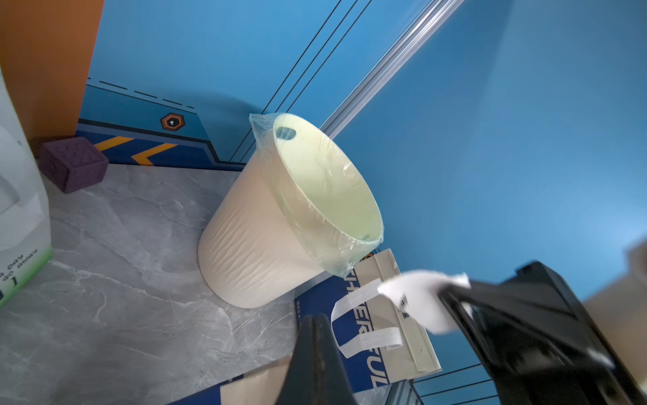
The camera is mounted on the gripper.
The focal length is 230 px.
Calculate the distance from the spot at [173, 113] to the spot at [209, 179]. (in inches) About 7.1 in, straight-line.
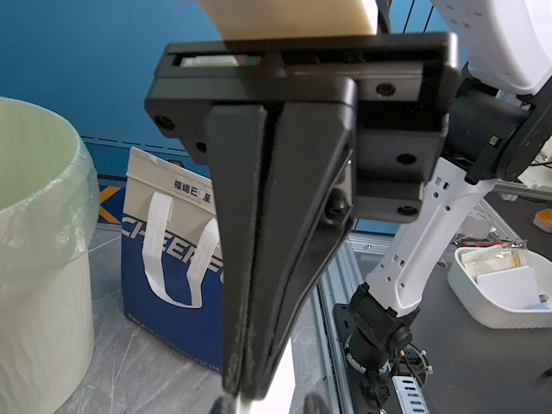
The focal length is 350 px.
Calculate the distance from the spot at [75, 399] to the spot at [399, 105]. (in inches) About 20.5 in, straight-line.
